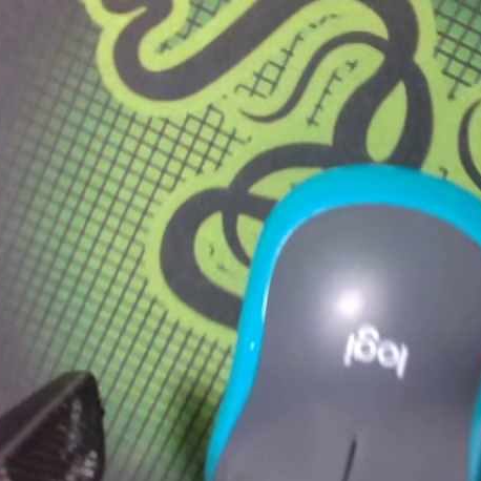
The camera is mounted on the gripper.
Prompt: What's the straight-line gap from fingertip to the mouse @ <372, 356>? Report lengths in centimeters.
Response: 1.3 centimeters

